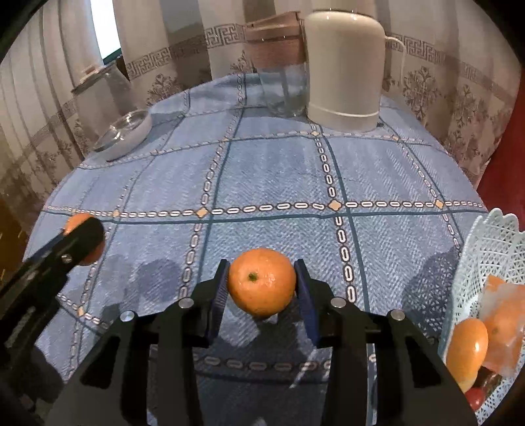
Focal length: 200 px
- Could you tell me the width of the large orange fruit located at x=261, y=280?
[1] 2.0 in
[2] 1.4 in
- 2
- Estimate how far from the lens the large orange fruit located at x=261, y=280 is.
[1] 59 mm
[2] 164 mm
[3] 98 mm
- 3
